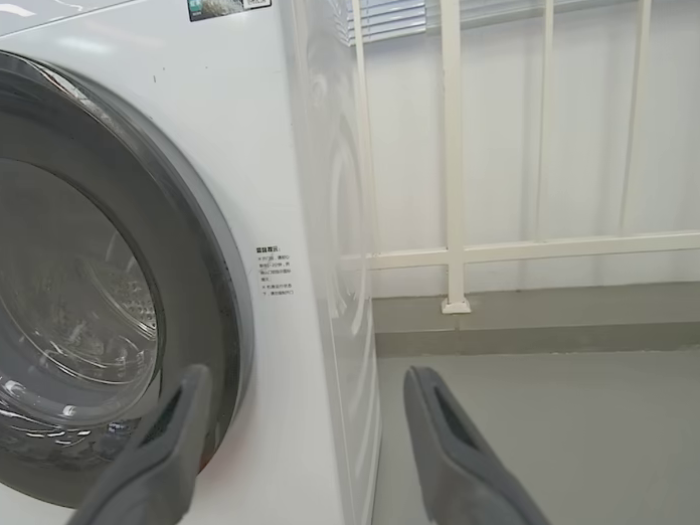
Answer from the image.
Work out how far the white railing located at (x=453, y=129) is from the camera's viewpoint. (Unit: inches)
Roughly 44.1 inches.

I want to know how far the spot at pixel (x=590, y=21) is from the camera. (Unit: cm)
Roughly 111.9 centimeters.

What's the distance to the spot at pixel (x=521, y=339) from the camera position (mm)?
Roughly 1163 millimeters.

